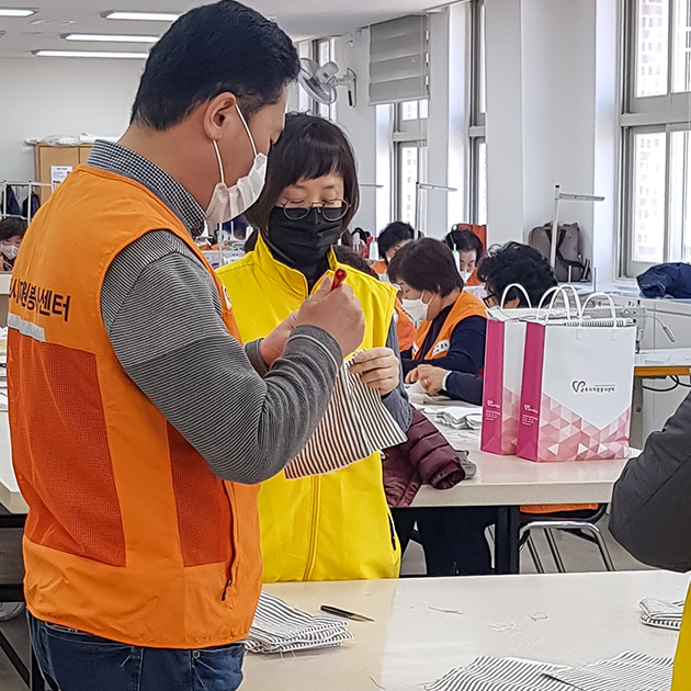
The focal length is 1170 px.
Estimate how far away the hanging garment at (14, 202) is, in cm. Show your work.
Opposite edges: (10, 185), (11, 215)
True span ~ 35.4 cm
Apparent span = sqrt((11 - 10)**2 + (215 - 185)**2) = 30 px
Depth = focal length * true span / apparent span = 1170 * 35.4 / 30 = 1380.6 cm
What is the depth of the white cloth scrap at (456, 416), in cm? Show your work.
Opposite edges: (425, 413), (481, 414)
True span ~ 17.3 cm
Apparent span = sqrt((481 - 425)**2 + (414 - 413)**2) = 56 px
Depth = focal length * true span / apparent span = 1170 * 17.3 / 56 = 361.4 cm
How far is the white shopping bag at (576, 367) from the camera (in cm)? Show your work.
Opposite edges: (591, 294), (580, 460)
True span ~ 38.9 cm
Apparent span = sqrt((591 - 580)**2 + (460 - 294)**2) = 166 px
Depth = focal length * true span / apparent span = 1170 * 38.9 / 166 = 274.2 cm
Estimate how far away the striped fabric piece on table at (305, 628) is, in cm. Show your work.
Opposite edges: (256, 608), (351, 638)
True span ~ 14.3 cm
Apparent span = sqrt((351 - 256)**2 + (638 - 608)**2) = 100 px
Depth = focal length * true span / apparent span = 1170 * 14.3 / 100 = 167.3 cm
